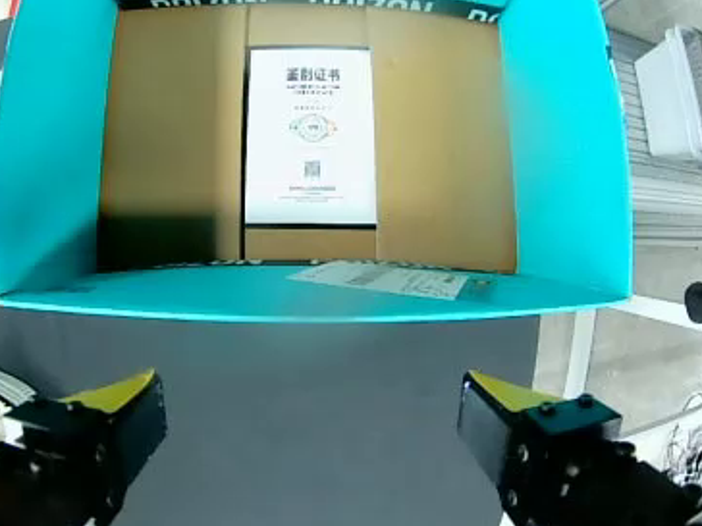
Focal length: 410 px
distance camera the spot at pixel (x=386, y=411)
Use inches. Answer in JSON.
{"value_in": 14.5}
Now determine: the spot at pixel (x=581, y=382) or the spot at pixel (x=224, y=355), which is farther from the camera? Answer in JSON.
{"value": "spot at pixel (x=581, y=382)"}
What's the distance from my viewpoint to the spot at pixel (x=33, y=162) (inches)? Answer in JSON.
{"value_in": 8.3}
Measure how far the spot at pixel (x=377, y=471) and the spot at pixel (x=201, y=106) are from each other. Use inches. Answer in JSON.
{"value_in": 15.3}
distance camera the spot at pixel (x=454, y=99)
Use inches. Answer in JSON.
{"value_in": 13.6}
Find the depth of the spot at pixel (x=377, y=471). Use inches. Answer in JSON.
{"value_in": 14.7}
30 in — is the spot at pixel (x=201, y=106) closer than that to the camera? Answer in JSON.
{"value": true}
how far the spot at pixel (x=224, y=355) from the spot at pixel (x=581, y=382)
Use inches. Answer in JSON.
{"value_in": 49.6}
